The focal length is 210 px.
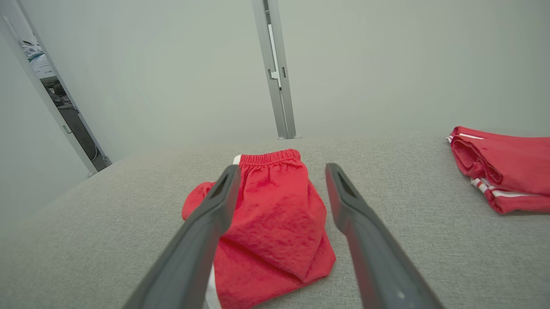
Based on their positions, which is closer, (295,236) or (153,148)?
(295,236)

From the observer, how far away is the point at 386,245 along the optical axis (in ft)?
0.21

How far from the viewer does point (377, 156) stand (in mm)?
374

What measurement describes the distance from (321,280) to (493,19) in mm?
837

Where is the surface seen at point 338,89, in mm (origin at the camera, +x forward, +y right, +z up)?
(745, 226, 227)

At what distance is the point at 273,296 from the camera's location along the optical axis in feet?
0.62

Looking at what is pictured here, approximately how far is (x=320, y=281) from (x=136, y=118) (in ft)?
3.65

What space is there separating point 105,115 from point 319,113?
1.05 m

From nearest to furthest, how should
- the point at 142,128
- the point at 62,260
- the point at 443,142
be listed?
the point at 62,260
the point at 443,142
the point at 142,128

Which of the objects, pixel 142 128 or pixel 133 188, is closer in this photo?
pixel 133 188

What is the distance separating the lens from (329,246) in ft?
0.71

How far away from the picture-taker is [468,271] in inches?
7.32

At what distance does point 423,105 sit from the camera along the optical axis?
0.71m

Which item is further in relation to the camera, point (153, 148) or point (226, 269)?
point (153, 148)

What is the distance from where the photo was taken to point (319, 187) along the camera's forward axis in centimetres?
31.8

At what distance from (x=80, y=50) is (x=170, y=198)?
101.3 cm

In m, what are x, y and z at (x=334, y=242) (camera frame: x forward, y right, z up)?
(0.236, 0.066, -0.100)

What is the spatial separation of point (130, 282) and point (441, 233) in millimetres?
359

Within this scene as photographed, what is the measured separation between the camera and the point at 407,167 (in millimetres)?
328

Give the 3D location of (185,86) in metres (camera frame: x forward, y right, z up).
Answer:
(0.875, -0.369, 0.279)

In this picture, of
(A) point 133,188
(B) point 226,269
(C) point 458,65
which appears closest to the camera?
(B) point 226,269

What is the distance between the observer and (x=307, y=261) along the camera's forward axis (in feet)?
0.64

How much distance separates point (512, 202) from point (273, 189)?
0.865ft
